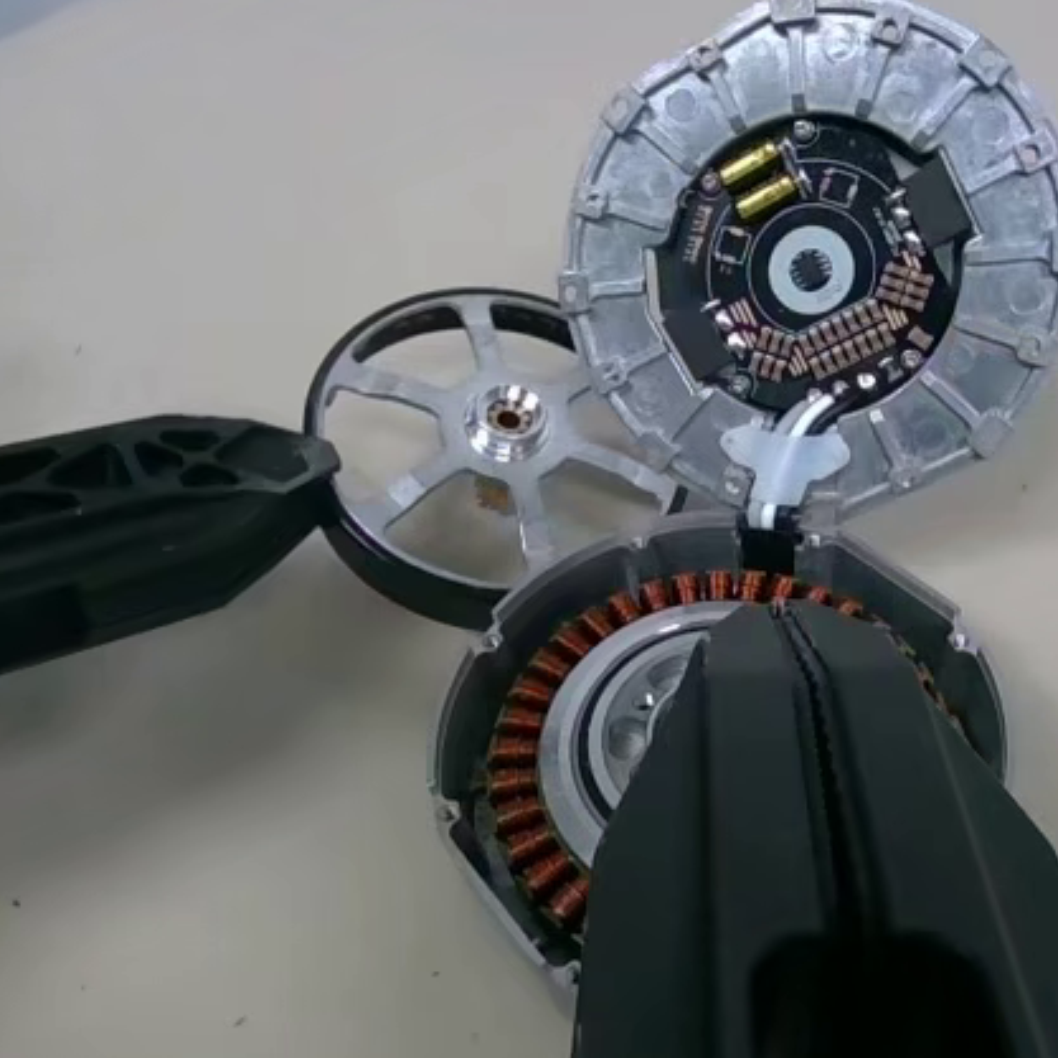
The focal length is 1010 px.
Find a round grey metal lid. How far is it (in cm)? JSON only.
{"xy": [868, 62], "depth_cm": 16.7}
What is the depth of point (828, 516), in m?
0.185
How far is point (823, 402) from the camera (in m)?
0.184
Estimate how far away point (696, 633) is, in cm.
17.8
